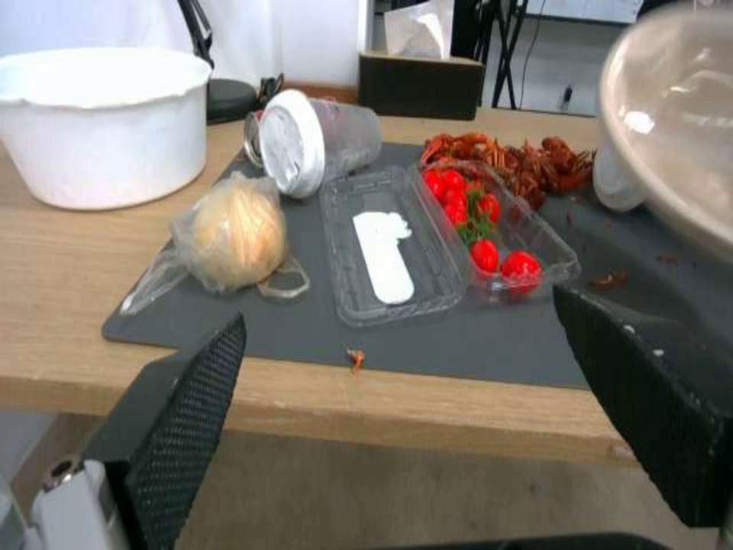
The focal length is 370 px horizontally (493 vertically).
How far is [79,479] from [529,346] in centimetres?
30.2

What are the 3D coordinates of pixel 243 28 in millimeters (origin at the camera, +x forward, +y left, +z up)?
(773, 253, 392)

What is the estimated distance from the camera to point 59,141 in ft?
1.150

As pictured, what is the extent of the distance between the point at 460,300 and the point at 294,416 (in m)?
0.167

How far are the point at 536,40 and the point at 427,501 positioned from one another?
8.621ft

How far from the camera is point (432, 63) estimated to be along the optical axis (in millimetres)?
682

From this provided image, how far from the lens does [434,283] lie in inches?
13.02

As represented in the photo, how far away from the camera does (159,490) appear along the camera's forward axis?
0.244ft

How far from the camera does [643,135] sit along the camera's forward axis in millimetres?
346

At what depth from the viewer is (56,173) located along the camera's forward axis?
368 millimetres

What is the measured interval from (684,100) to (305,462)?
1.034m

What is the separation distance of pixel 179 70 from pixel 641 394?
58.1 centimetres

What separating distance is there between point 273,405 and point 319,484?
2.954 ft

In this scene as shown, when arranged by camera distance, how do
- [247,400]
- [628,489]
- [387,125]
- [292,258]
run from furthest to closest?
[628,489], [387,125], [292,258], [247,400]

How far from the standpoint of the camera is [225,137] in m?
0.586

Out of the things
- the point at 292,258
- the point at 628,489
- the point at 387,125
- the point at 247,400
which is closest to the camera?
the point at 247,400

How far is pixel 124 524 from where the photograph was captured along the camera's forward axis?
6.9cm

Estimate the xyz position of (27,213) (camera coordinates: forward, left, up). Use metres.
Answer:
(0.390, 0.354, 0.053)

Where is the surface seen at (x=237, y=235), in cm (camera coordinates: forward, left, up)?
(29.8, 10.2, 2.7)

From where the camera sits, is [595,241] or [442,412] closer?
[442,412]

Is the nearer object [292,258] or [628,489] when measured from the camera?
[292,258]

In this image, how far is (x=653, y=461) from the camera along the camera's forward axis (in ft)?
0.268

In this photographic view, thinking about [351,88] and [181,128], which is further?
[351,88]
